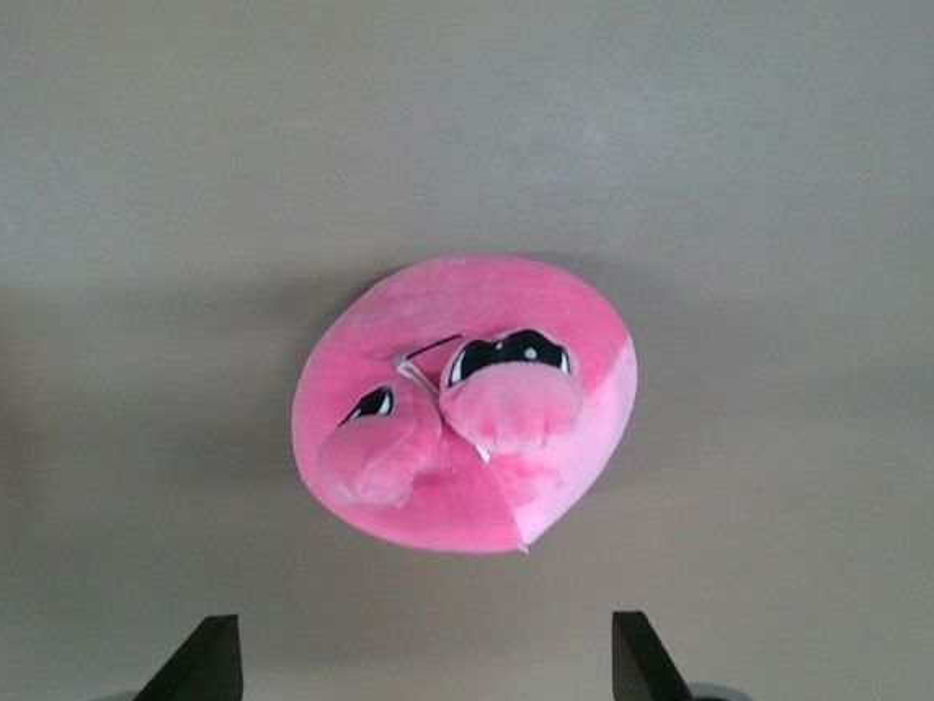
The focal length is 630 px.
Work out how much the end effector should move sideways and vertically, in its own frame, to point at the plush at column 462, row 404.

Right: 0.9 cm; up: 4.7 cm

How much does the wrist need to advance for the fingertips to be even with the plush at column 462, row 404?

7.9 cm

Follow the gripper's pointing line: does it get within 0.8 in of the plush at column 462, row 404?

No

